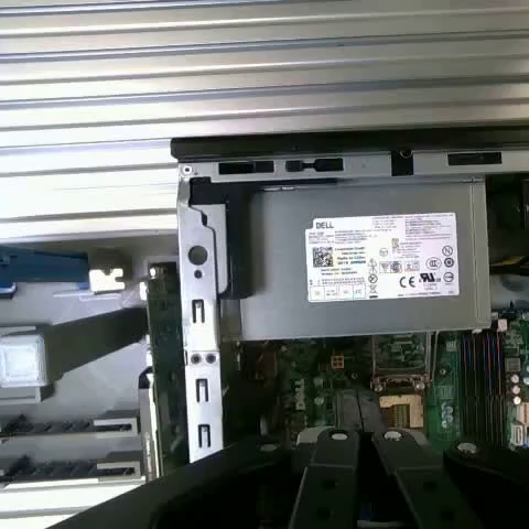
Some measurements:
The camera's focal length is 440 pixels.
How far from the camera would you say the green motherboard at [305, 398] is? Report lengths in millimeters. 366 mm
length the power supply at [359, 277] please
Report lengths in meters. 0.121 m
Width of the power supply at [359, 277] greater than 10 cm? no
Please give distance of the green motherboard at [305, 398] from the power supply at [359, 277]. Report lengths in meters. 0.180 m
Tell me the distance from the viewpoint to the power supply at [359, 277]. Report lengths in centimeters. 22.3 cm
